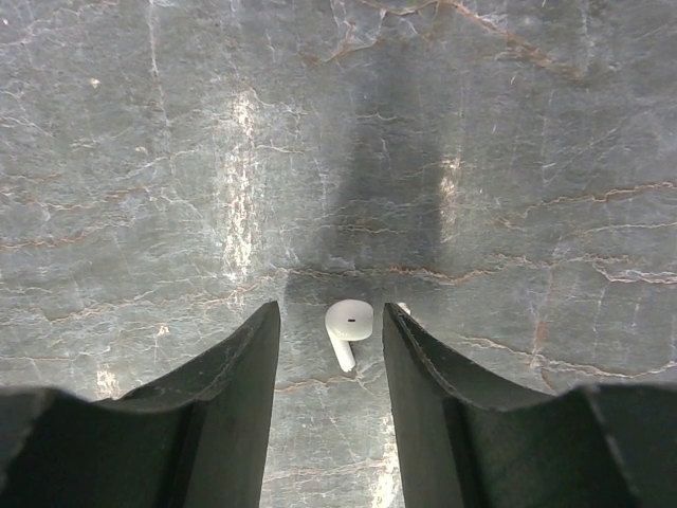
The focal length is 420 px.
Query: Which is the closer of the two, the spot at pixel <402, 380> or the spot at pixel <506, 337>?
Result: the spot at pixel <402, 380>
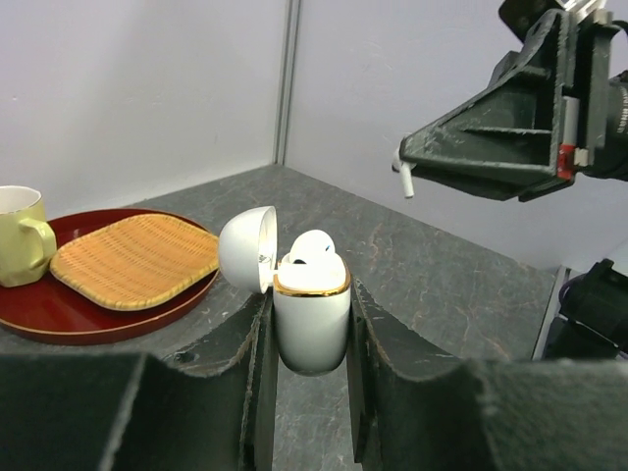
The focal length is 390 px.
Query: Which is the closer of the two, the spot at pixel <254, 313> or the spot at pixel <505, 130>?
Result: the spot at pixel <254, 313>
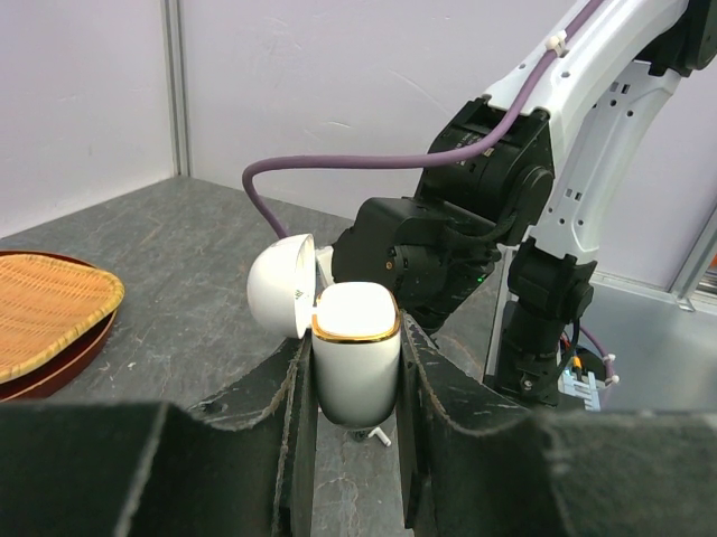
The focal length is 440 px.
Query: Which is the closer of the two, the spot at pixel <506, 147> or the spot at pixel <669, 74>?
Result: the spot at pixel <506, 147>
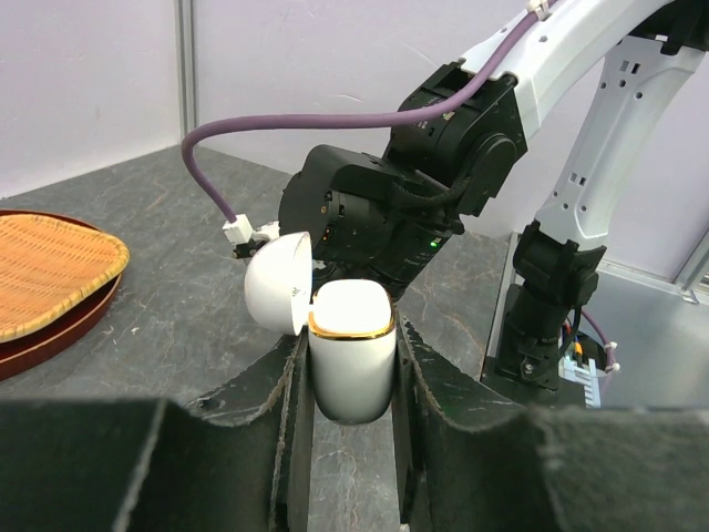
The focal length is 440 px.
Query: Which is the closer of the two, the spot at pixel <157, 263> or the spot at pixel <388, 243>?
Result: the spot at pixel <388, 243>
